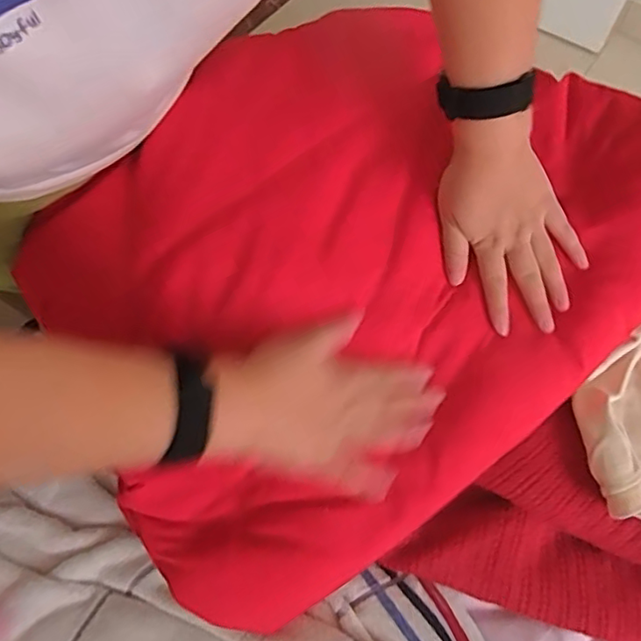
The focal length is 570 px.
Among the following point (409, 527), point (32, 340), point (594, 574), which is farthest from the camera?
point (594, 574)

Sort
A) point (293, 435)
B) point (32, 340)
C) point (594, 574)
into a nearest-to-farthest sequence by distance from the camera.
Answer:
point (32, 340) → point (293, 435) → point (594, 574)

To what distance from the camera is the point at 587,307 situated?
452 millimetres

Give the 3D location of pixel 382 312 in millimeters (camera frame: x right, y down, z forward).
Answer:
(52, -8, 454)

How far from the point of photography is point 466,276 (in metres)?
0.468

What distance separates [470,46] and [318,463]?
312 millimetres

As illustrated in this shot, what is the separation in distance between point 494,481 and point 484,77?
1.086ft

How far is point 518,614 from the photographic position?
18.97 inches

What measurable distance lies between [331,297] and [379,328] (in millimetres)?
45

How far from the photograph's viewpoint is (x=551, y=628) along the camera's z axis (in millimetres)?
484

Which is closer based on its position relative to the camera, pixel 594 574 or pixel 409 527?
pixel 409 527

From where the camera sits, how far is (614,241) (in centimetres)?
45.0

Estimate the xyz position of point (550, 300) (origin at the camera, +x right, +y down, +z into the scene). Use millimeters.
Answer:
(194, -18, 461)

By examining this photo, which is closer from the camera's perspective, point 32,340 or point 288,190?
point 32,340

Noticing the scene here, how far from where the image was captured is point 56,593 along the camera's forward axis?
1.617 feet

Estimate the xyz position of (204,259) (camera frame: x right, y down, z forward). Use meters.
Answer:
(-0.089, -0.050, 0.456)

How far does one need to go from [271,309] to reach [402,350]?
10.9cm

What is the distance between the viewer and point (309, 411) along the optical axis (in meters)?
0.409

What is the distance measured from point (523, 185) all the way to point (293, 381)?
24.4 cm

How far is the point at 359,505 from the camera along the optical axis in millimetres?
437

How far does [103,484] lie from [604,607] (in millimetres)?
444

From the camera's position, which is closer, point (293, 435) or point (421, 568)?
point (293, 435)

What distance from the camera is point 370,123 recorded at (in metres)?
0.500
